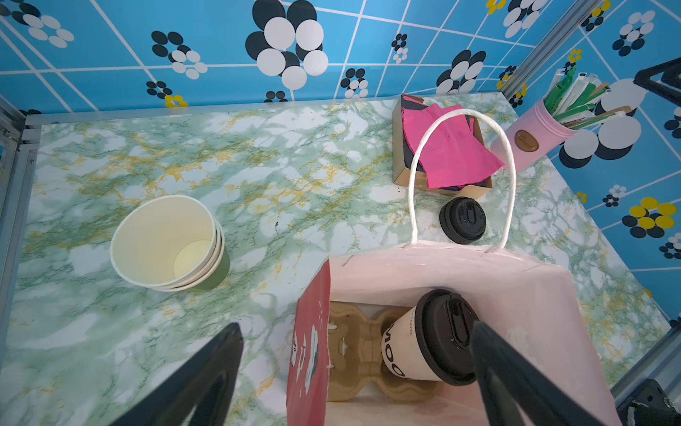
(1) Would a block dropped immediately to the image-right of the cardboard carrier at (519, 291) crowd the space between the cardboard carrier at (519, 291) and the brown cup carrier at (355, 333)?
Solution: no
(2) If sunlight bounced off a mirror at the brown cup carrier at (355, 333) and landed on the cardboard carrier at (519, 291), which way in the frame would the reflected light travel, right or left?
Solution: right
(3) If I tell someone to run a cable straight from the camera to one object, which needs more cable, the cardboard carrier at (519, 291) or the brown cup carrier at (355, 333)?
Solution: the brown cup carrier
